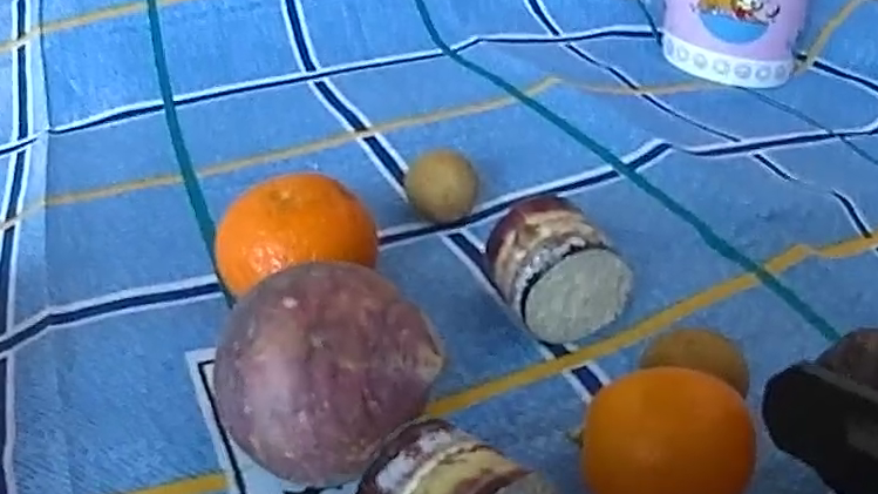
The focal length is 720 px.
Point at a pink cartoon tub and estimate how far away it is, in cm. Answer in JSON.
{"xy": [734, 24], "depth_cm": 35.4}
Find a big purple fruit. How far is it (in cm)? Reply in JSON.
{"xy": [324, 370], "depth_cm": 13.6}
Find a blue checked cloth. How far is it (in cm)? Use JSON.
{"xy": [25, 200], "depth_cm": 25.3}
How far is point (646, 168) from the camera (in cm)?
26.8
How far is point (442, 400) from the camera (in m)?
0.18
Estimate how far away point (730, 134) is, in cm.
31.3
